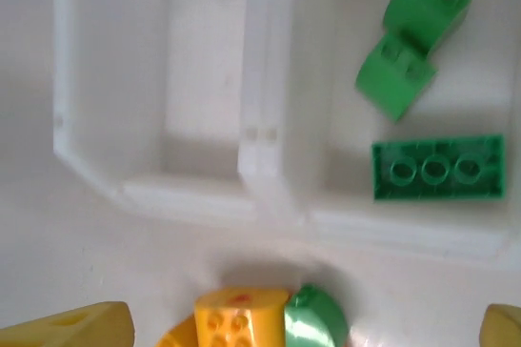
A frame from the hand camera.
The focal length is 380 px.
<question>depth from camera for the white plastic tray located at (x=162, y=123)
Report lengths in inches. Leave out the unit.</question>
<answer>10.3</answer>
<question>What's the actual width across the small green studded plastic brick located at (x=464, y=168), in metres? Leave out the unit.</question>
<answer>0.030</answer>
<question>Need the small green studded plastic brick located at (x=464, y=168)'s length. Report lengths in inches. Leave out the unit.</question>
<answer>2.5</answer>
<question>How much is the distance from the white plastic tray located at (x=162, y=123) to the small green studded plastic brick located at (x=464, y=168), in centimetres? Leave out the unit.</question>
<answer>19.7</answer>
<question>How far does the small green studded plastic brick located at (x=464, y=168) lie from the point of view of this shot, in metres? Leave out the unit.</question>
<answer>0.188</answer>
